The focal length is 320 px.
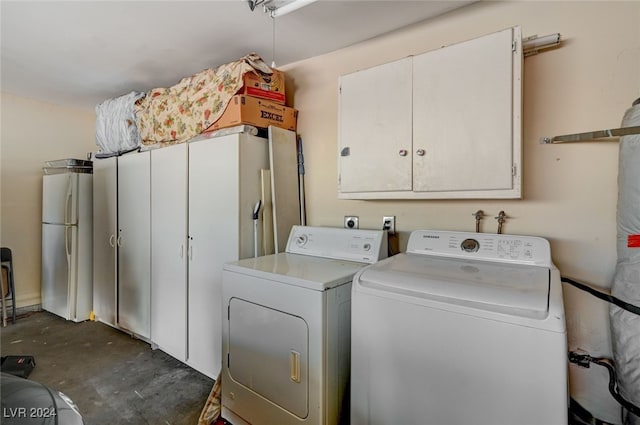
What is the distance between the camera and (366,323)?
131cm

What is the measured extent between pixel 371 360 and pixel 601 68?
5.45 feet

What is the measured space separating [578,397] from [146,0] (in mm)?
2956

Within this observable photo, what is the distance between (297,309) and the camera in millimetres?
1484

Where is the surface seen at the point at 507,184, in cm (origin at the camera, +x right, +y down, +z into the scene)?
(85, -13, 146)

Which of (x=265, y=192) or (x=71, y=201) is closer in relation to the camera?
(x=265, y=192)

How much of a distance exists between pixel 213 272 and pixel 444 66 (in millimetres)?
1879

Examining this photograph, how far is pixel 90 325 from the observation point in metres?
3.31

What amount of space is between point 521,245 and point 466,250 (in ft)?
0.78

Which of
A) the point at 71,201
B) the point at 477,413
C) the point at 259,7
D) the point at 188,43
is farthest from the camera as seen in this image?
the point at 71,201

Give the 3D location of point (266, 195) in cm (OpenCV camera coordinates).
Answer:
(-37, -12, 223)

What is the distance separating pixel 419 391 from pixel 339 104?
1554 millimetres

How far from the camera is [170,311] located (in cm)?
256

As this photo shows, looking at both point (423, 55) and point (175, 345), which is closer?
point (423, 55)

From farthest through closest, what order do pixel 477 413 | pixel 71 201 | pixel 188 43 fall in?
pixel 71 201
pixel 188 43
pixel 477 413

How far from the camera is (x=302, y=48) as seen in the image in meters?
2.27

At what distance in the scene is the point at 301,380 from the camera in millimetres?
1474

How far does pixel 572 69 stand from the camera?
60.7 inches

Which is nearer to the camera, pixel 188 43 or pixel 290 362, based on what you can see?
pixel 290 362

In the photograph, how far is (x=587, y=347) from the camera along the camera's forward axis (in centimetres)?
153

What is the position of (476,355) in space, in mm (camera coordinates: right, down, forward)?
(518, 473, 1074)

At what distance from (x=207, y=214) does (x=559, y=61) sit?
2183 mm

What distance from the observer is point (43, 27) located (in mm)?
2002
